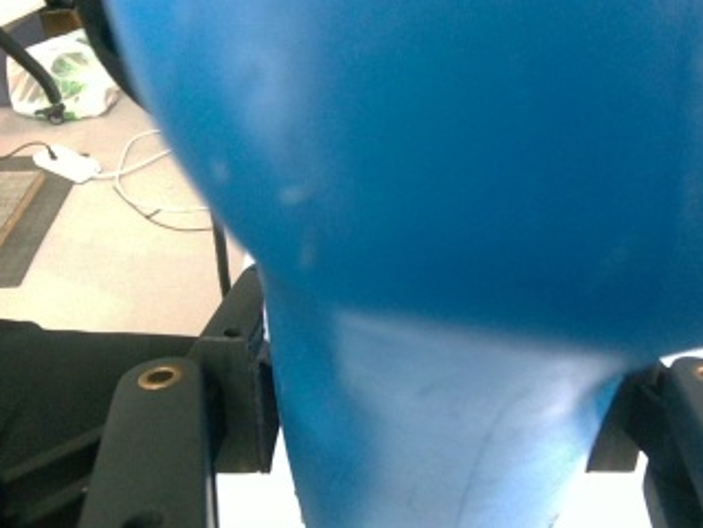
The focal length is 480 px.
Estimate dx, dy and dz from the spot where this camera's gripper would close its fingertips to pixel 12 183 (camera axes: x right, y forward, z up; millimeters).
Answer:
(-1123, 1465, 269)

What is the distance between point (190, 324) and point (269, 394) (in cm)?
112.8

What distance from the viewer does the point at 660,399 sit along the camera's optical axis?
2.75 inches

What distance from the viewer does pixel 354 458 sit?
0.233ft

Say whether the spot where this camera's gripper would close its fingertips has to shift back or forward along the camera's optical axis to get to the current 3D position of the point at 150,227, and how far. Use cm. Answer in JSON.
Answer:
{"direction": "forward", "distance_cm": 129.9}

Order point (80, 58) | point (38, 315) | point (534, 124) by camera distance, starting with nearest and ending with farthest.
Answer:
point (534, 124), point (38, 315), point (80, 58)

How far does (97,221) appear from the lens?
1452 mm

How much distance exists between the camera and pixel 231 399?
0.08 m

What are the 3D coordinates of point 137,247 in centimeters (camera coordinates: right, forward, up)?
(-60.1, 135.2, 4.6)

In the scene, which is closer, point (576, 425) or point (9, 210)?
point (576, 425)

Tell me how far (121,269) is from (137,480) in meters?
1.38

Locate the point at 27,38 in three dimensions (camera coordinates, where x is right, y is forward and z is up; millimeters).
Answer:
(-1318, 1957, 917)

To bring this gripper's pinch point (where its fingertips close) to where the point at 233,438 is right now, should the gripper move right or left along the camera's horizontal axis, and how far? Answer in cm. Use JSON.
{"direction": "left", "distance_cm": 3.1}

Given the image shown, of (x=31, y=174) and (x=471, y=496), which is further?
(x=31, y=174)

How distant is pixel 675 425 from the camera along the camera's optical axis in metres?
0.07

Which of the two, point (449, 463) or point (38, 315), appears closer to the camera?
point (449, 463)

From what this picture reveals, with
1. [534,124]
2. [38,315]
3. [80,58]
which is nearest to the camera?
[534,124]

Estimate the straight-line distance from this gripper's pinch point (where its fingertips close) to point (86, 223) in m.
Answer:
1.57

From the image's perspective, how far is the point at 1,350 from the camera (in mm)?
324

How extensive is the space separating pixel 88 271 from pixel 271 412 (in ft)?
4.58

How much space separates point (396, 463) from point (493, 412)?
17 mm

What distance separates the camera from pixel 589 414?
6.6 cm

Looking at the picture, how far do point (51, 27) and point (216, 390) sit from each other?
103.63 inches

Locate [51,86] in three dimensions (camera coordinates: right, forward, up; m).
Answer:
(-1.089, 1.746, 0.643)

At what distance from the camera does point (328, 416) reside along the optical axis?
68 millimetres

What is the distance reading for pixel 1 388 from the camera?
0.30 meters
